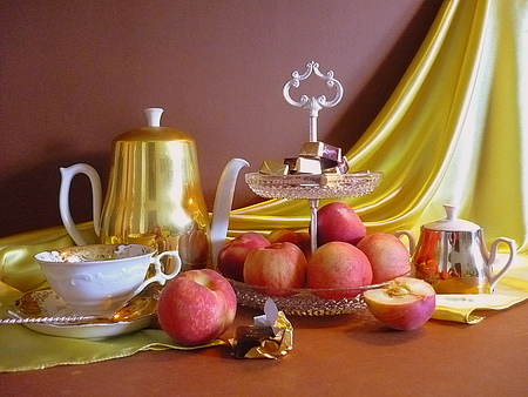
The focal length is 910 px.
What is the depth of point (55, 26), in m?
1.09
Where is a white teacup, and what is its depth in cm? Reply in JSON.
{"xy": [102, 274], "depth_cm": 82.6}
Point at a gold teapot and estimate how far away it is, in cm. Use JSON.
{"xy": [155, 195], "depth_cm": 98.0}
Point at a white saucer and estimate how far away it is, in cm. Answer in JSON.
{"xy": [61, 309], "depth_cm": 87.6}
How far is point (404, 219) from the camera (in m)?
1.17
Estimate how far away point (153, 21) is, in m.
1.13
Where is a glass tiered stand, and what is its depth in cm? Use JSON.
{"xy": [312, 195], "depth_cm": 90.4}
